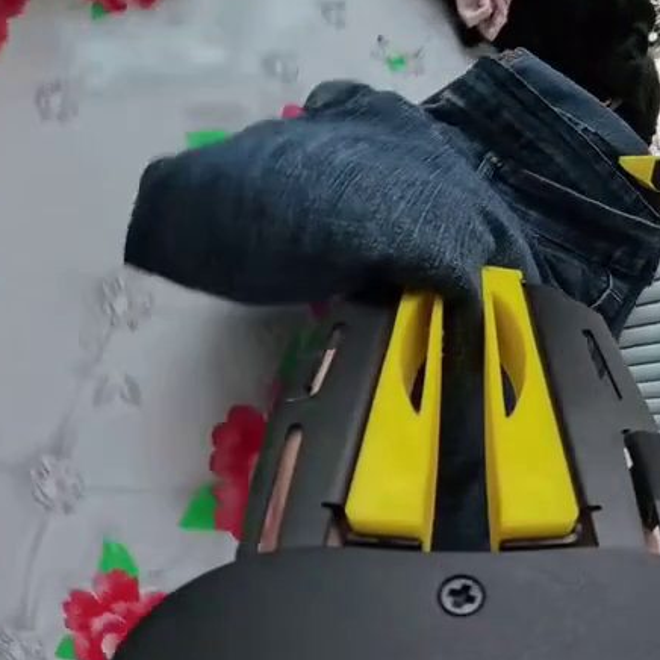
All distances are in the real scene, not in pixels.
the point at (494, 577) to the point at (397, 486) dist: 2.4 cm
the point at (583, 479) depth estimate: 6.2 cm
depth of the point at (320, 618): 5.2 cm
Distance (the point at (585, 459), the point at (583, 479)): 0.4 cm
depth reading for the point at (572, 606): 4.4 cm
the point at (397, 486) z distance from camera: 7.1 cm
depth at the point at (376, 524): 6.8 cm
